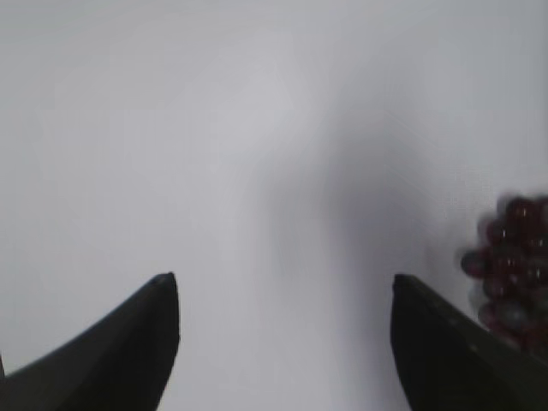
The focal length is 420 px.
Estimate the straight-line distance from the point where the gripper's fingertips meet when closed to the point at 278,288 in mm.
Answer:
189

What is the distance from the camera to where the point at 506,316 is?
248mm

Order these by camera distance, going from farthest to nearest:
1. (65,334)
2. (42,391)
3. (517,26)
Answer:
(65,334)
(517,26)
(42,391)

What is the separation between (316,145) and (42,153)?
19.8 centimetres

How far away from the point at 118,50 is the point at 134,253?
144 mm

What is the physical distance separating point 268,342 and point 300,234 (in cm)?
8.8

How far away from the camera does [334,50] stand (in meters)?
0.27

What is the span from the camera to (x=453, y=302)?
0.29 meters

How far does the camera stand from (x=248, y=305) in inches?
12.28

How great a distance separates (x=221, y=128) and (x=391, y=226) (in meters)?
0.14

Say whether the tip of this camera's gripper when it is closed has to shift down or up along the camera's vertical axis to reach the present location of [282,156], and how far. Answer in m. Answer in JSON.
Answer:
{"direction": "up", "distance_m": 0.058}

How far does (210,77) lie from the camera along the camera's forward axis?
0.933 feet

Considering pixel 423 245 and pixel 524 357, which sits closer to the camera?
pixel 524 357

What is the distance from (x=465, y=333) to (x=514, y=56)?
232 millimetres

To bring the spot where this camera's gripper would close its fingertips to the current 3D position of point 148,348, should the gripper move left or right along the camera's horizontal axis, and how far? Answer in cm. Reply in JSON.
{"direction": "left", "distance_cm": 3.2}

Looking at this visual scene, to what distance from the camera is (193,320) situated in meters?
0.32

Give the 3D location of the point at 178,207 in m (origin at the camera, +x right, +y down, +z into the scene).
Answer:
(-0.071, 0.010, 0.303)

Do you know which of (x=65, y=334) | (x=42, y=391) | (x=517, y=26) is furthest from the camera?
(x=65, y=334)

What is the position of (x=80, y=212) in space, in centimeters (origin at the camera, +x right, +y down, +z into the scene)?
(-14.4, 1.4, 31.2)

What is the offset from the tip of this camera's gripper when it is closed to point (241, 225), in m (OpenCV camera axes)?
(-0.028, -0.010, 0.180)

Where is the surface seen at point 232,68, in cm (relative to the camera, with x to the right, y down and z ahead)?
(-3.0, -8.4, 28.2)

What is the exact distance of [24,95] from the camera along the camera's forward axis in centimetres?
30.2

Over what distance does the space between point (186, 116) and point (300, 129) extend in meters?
0.08

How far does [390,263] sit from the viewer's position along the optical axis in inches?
11.49

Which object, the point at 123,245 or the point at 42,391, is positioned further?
the point at 123,245

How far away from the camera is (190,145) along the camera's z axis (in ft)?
0.96

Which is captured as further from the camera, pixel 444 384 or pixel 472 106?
pixel 472 106
